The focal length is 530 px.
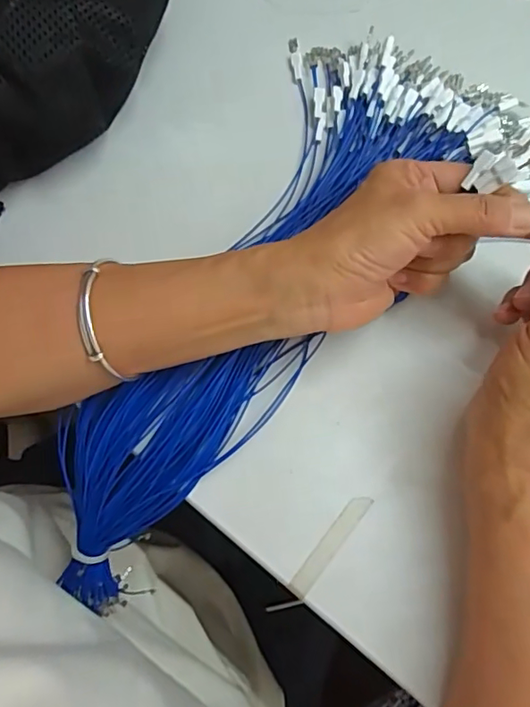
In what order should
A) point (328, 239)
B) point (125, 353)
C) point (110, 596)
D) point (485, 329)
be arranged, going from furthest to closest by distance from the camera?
point (110, 596) → point (485, 329) → point (125, 353) → point (328, 239)

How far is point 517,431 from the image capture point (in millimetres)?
229

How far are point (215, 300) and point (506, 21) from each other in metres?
0.295

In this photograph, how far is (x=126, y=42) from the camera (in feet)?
0.996

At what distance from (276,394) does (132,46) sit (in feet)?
0.742

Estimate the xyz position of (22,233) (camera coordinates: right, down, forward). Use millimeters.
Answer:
(-158, -79, 352)

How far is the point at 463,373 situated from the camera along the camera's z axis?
29.9 centimetres

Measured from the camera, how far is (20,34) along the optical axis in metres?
0.276

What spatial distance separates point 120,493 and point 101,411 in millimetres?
46

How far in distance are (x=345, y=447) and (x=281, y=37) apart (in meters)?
0.280

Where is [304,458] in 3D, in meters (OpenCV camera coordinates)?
(0.023, 0.058, 0.304)

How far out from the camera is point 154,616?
391 millimetres

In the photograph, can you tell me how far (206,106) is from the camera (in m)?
0.344

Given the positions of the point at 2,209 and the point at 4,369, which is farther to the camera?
the point at 2,209

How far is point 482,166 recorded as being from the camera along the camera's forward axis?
0.248 metres

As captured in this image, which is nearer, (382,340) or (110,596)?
(382,340)

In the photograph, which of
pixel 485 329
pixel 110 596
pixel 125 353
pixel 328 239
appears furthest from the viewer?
pixel 110 596

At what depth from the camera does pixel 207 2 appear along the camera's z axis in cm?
36.5

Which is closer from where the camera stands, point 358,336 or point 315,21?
point 358,336

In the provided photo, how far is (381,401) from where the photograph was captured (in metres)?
0.303

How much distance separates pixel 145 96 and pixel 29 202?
0.104 metres

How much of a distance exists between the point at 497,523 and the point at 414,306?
0.123 metres

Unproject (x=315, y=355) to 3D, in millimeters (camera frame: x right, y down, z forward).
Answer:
(29, 1, 305)
